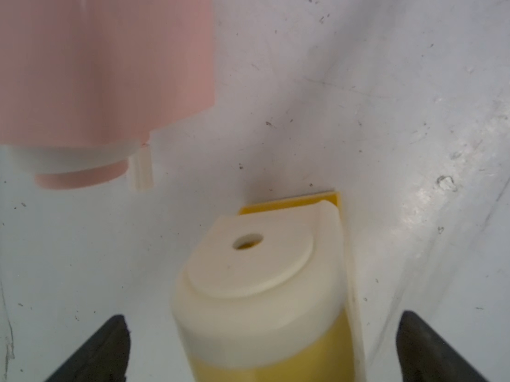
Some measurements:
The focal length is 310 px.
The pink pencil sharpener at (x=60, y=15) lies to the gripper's left.
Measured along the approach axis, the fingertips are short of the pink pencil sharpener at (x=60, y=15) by 0.6 cm.
